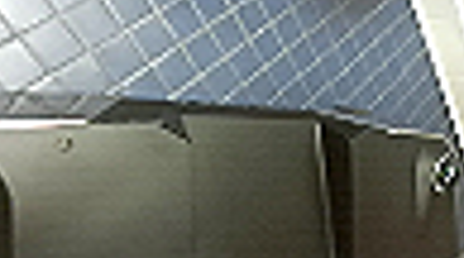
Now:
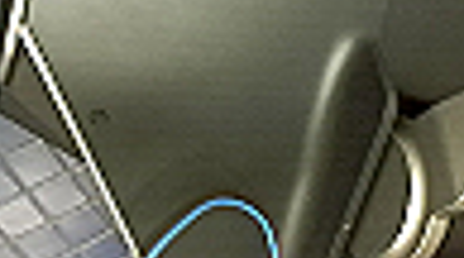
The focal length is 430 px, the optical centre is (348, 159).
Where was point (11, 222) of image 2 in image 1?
out of view
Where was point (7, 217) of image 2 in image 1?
out of view
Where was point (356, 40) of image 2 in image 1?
out of view
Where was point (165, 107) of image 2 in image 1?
out of view
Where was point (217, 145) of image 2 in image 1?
out of view
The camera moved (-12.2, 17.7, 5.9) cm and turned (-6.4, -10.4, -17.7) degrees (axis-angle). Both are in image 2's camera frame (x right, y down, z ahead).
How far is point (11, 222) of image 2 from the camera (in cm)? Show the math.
Same point in image 1: out of view, so can't triangulate
Depth ≈ 53.2 cm
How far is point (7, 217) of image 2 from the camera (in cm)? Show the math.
Same point in image 1: out of view, so can't triangulate
Depth ≈ 52.7 cm
